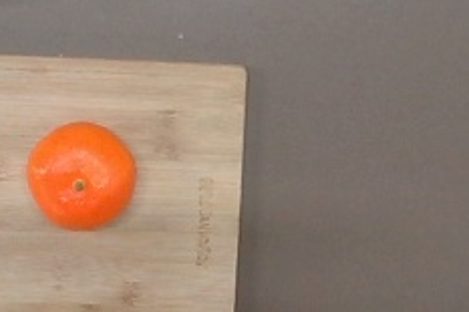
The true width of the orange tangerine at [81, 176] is 0.071 m.
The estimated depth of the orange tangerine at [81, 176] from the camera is 0.522 m.
